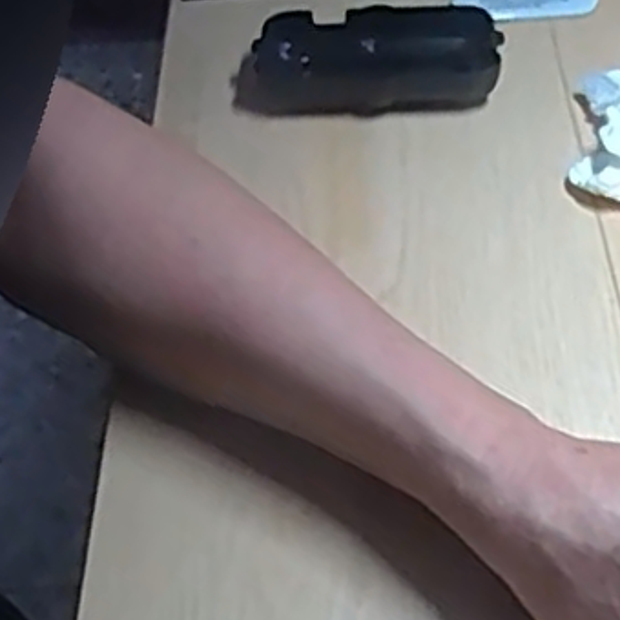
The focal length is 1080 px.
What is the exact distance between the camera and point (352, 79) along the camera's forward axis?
50.0cm

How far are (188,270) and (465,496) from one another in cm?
11.8

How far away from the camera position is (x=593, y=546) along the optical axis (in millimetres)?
293

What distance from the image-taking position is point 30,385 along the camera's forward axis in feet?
4.42

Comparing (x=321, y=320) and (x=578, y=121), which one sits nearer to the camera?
(x=321, y=320)

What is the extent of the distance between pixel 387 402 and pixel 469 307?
103 millimetres

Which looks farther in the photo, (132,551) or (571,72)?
(571,72)

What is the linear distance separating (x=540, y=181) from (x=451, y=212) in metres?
0.04

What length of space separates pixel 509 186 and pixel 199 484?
0.19 m

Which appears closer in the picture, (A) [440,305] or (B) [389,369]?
(B) [389,369]

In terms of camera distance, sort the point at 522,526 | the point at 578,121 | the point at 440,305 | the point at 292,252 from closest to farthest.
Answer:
the point at 522,526 < the point at 292,252 < the point at 440,305 < the point at 578,121

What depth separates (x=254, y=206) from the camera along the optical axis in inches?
15.13

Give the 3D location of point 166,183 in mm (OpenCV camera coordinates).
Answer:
(-50, -45, 379)

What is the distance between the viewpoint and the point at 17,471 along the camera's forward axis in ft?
4.12

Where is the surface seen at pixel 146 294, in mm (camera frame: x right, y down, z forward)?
(-55, -5, 366)

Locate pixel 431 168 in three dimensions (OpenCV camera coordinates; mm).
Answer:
(54, -62, 473)

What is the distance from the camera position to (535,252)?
43.7 cm

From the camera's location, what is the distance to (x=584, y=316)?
41.3 centimetres

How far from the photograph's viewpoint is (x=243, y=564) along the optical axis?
359mm

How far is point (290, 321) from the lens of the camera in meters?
0.35

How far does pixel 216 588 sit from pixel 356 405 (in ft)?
0.25

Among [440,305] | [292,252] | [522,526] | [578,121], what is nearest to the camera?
[522,526]

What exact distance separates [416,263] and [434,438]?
12.9 cm
